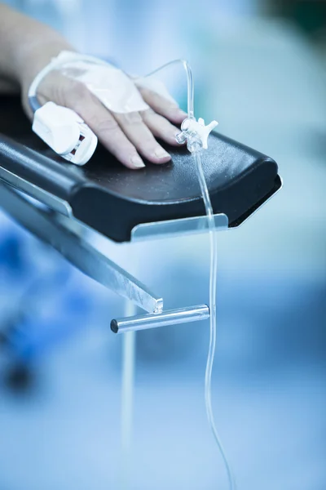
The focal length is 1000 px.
Query: 20 mm wide hole, the tube connector @ (195, 133) pass or not
Write 1 for yes and 0 for no.
Result: 0
Query: Quick one: the chrome metal bar @ (160, 318) or the medical tape on hand @ (97, 81), which is farther out from the camera? Reply in plain English.
Result: In this photo, of the medical tape on hand @ (97, 81) and the chrome metal bar @ (160, 318), the more distant one is the medical tape on hand.
Query: From where this photo was taken, how far away is the tube connector @ (195, 133), in mm? Reply in plain English.
Result: The distance from the camera to the tube connector @ (195, 133) comes out to 912 mm.
Query: I'm curious how long the medical tape on hand @ (97, 81) is. (in mm) Reply in plain English.
Result: Tip to tip, the medical tape on hand @ (97, 81) measures about 107 mm.
Query: Please work out how wide the chrome metal bar @ (160, 318) is. (in mm) Reply in plain English.
Result: The real-world width of the chrome metal bar @ (160, 318) is close to 11 mm.
Query: What's your best estimate of how long the chrome metal bar @ (160, 318) is, in mm? Reply in plain English.
Result: The maximum extent of the chrome metal bar @ (160, 318) is roughly 84 mm.
